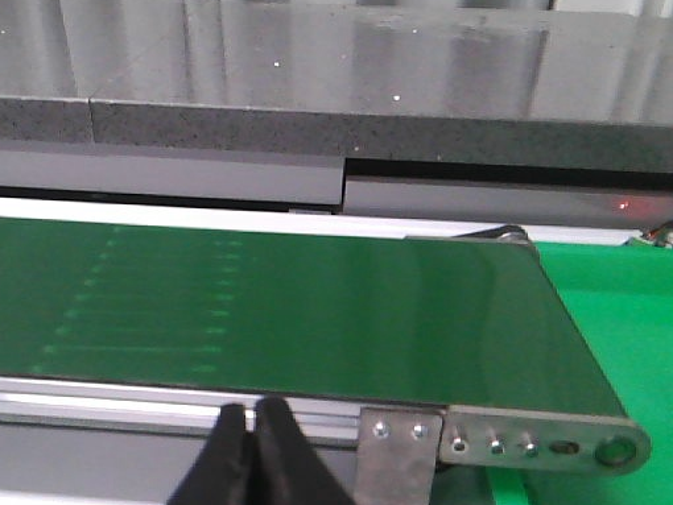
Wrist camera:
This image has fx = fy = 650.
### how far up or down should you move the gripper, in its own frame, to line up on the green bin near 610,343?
It's 11.9 centimeters down.

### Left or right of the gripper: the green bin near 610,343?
Easy: right.

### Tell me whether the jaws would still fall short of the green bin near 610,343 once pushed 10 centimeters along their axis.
yes

